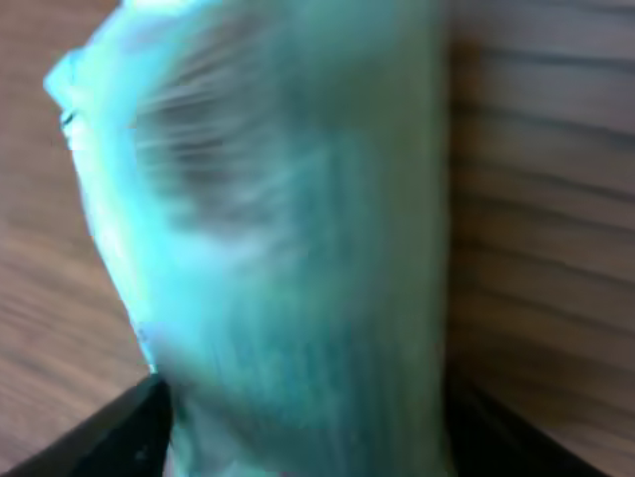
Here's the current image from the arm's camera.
Question: Across and up/down, how far is the teal packet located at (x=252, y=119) from where the TCP is pointing?
A. left by 9 millimeters, up by 59 millimeters
B. left by 9 millimeters, down by 59 millimeters
Answer: A. left by 9 millimeters, up by 59 millimeters

Question: How far does the camera sit from the teal packet?
A. 159 millimeters
B. 36 millimeters
C. 76 millimeters
Answer: C. 76 millimeters

